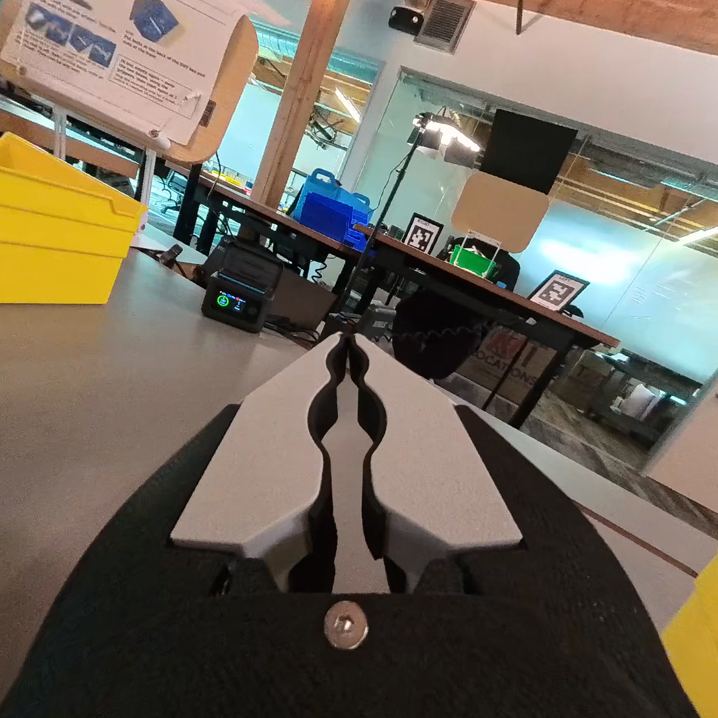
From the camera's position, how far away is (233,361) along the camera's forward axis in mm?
367

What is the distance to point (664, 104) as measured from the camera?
9.957 feet

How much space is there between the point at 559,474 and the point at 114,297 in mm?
564

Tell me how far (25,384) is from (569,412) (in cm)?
542.5

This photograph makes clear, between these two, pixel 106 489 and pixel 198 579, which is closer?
pixel 198 579

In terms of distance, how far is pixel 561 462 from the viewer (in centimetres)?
52.9

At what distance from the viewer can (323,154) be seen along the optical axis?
167.88 inches

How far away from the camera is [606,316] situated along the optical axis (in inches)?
135.36

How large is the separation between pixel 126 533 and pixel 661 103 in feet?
14.238

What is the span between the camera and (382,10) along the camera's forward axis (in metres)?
3.632

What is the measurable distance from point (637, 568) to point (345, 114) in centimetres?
482.1

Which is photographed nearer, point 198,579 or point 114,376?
point 198,579

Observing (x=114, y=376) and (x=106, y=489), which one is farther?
(x=114, y=376)

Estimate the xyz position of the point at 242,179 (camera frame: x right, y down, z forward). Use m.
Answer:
(-1.366, -2.063, 4.272)

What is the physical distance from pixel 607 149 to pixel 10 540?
4412 millimetres

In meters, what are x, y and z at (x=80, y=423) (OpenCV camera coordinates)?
(-0.161, 0.037, 0.207)

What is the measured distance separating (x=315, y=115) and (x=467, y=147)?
3.341 meters

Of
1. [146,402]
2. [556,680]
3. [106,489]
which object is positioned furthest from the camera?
[146,402]

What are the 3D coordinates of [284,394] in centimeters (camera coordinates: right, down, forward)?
(-2.1, 1.0, 10.0)

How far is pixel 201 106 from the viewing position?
0.553m

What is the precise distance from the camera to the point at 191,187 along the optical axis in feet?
6.511

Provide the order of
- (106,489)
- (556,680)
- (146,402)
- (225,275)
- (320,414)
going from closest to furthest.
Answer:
(556,680) → (320,414) → (106,489) → (146,402) → (225,275)

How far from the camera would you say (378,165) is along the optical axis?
396.3 centimetres
